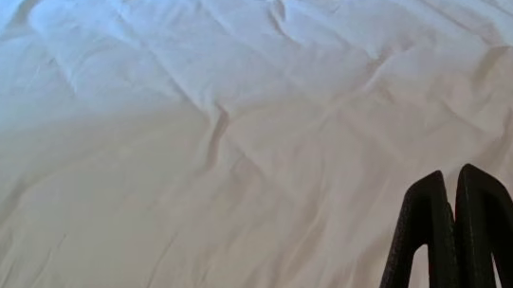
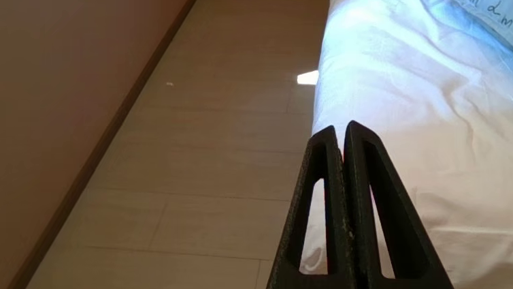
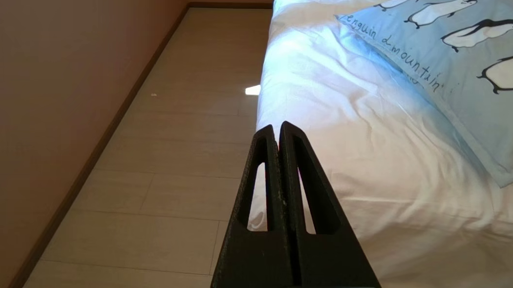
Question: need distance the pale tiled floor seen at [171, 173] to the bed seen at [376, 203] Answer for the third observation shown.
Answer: 94.6 centimeters

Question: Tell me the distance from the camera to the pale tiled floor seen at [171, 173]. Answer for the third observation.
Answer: 128.0 centimeters

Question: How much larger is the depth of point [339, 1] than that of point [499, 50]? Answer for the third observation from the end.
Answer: 16.4 centimeters

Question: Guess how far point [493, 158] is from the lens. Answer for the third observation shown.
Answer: 46.3 centimeters

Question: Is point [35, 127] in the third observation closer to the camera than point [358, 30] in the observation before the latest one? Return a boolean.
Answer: false

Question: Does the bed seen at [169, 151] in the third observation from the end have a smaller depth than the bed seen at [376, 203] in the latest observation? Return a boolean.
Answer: false

